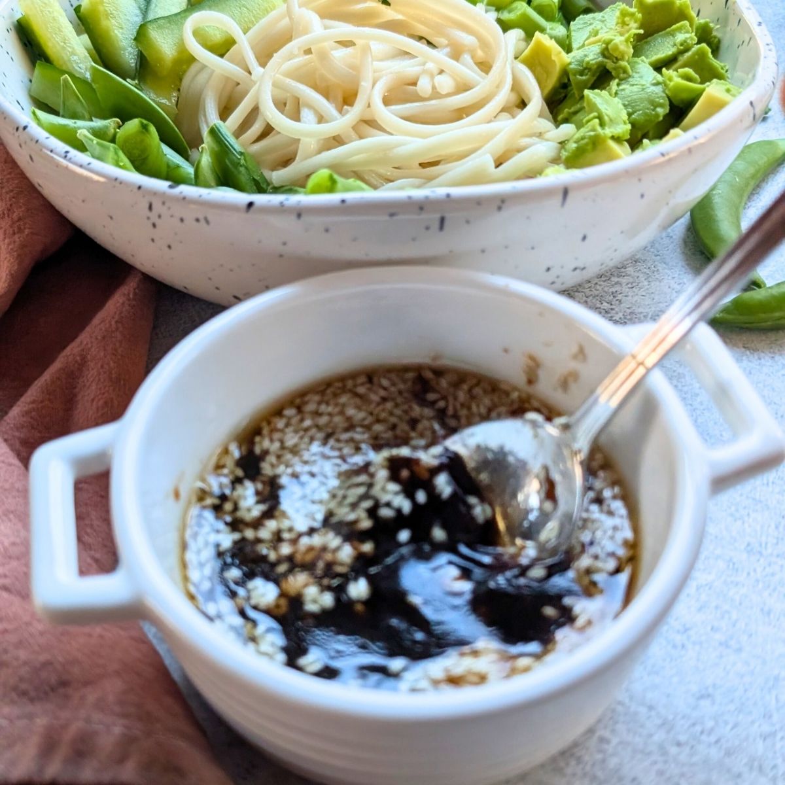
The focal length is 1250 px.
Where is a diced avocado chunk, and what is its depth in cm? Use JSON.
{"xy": [643, 97], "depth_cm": 34.8}
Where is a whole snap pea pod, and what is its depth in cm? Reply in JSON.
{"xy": [74, 127], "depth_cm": 33.0}
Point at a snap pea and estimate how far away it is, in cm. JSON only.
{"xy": [135, 106], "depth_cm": 34.6}
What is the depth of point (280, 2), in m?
0.382
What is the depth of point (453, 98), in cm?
36.6
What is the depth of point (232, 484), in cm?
29.0
